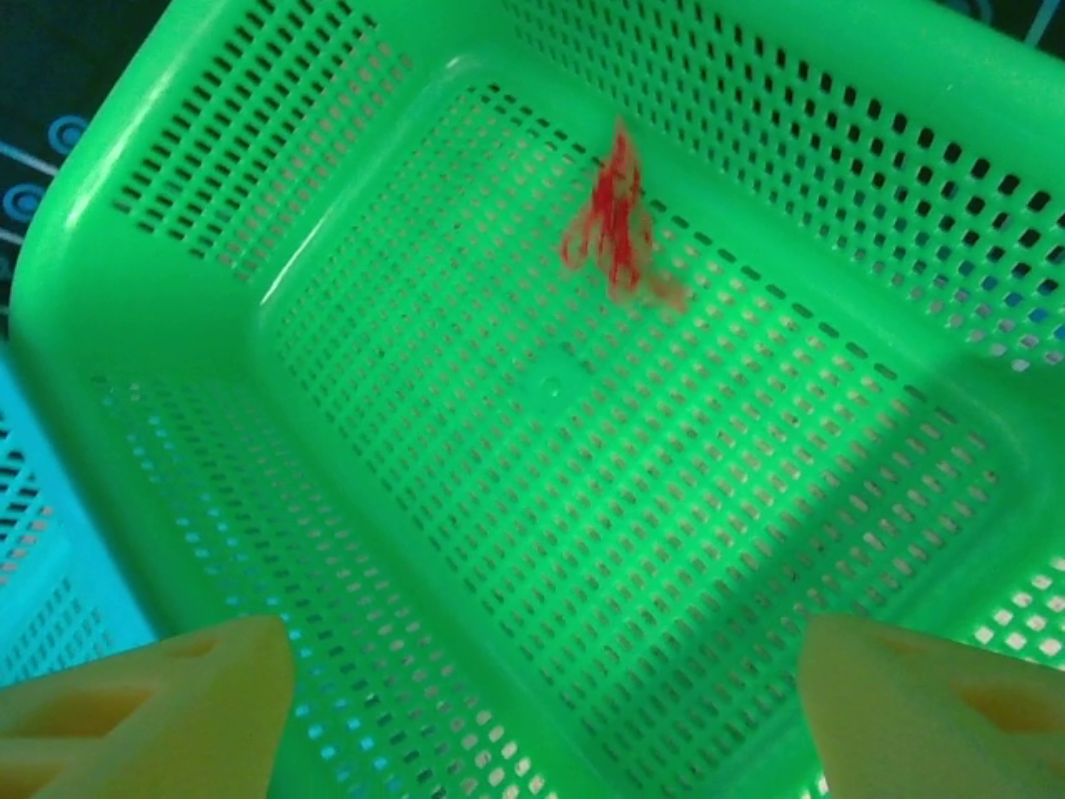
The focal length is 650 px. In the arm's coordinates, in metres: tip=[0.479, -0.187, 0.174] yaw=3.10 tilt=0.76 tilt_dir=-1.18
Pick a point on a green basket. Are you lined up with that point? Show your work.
Green basket: at (200, 217)
Spot straight below the gripper: (703, 587)
Error right in the image: about -0.201 m
Error up in the image: about 0.160 m
Image right, in the arm's axes = (cos(yaw), sin(yaw)) = (cos(3.10), sin(3.10)) = (-0.999, 0.042)
Image up, in the arm's axes = (-sin(yaw), cos(yaw)) = (-0.042, -0.999)
Move = error right * image right + error up * image up = -0.201 * (-0.999, 0.042) + 0.160 * (-0.042, -0.999) = (0.194, -0.168) m
Target = tip + move = (0.479, -0.187) + (0.194, -0.168) = (0.673, -0.355) m
Length of the move = sqrt(0.194^2 + (-0.168)^2) = 0.257 m
Lined up (within 0.02 m)? 0.257 >= 0.02, so no
